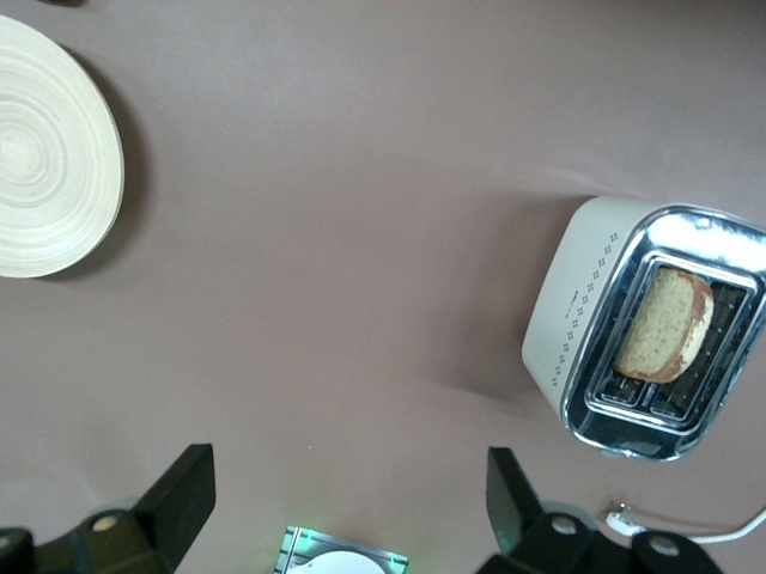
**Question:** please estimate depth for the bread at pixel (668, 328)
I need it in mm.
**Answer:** 408 mm

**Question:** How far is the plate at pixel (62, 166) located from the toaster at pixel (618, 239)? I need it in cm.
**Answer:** 62.9 cm

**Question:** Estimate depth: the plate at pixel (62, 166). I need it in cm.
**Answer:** 55.5 cm

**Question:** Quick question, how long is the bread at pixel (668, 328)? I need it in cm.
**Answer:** 10.3 cm

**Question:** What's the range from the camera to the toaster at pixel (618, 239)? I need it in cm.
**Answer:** 43.1 cm

